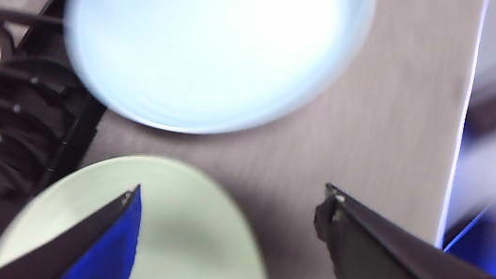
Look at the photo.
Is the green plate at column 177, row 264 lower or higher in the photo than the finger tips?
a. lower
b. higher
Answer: a
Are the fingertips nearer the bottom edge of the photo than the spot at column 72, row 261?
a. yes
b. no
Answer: b
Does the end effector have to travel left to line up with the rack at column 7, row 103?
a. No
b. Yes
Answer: b
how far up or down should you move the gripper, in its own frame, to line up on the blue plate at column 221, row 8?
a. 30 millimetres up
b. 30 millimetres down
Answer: a
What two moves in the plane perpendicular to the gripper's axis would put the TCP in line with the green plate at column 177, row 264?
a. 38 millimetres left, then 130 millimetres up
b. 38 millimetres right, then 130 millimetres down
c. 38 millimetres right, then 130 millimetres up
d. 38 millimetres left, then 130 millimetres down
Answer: d
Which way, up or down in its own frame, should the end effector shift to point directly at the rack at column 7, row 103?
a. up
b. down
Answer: b
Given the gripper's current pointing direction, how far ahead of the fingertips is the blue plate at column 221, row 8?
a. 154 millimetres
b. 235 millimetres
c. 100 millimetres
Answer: b
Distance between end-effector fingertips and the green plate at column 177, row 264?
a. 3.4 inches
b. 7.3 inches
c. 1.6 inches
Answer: b
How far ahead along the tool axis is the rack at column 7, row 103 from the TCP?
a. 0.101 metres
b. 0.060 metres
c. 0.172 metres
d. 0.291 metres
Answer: c
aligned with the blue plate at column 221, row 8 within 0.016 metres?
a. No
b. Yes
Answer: a
